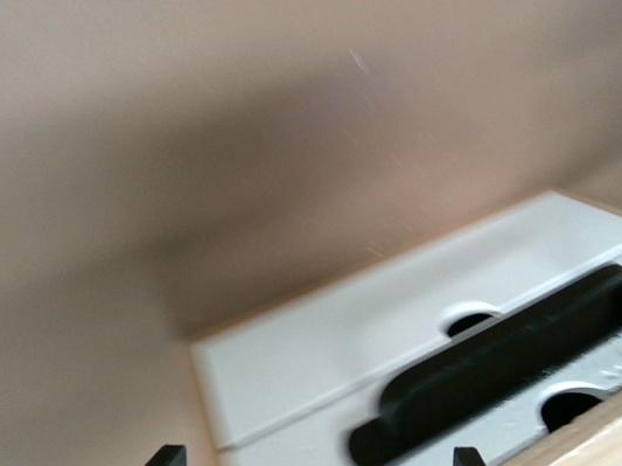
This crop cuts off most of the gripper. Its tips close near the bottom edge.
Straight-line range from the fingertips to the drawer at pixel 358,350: 13.2 cm.
